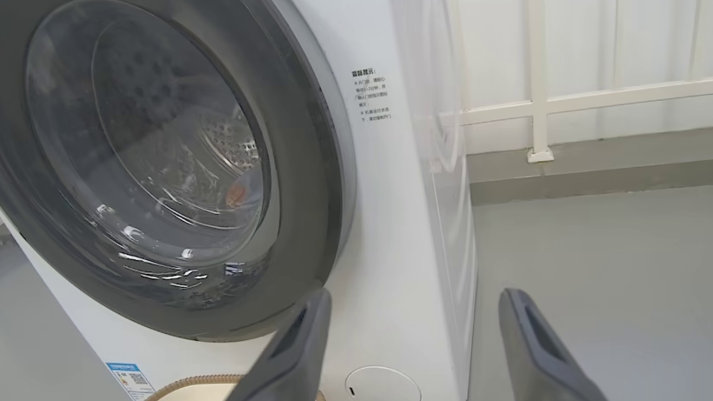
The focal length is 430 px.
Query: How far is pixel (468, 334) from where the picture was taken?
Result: 60.0 centimetres
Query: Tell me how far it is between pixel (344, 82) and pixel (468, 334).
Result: 40.9 centimetres
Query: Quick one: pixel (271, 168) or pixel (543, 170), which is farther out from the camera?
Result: Pixel (543, 170)
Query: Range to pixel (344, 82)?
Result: 37.7 centimetres
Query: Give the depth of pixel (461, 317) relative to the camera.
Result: 54.3 centimetres
